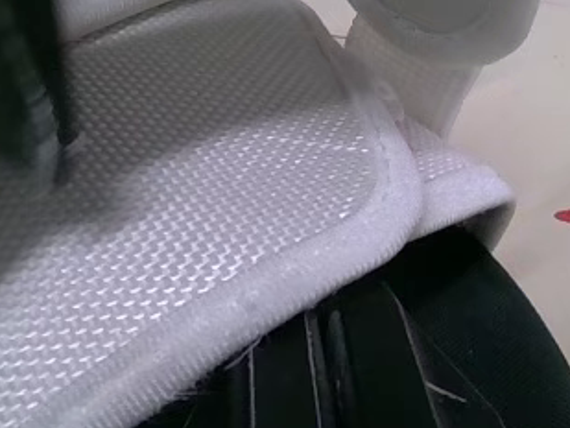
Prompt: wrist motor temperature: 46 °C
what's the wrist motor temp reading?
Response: The wrist motor is reading 46 °C.

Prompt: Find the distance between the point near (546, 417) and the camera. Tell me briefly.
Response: It's about 97 millimetres away.

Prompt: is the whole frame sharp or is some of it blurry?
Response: The dark shape at the upper left is blurry, while the weave in the middle is clearer.

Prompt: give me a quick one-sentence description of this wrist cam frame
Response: A close-up of white woven fabric with a bound, rounded edge, lying over black material, with a pale surface on the right.

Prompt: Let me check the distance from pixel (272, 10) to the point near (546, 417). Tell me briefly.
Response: Looks like 70 millimetres.

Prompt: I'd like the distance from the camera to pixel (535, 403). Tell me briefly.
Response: It's 98 millimetres away.

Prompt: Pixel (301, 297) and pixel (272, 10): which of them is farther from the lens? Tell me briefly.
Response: The farther one is pixel (272, 10).

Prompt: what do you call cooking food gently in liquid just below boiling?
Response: Simmering

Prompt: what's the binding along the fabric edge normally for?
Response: Stopping the edge from fraying

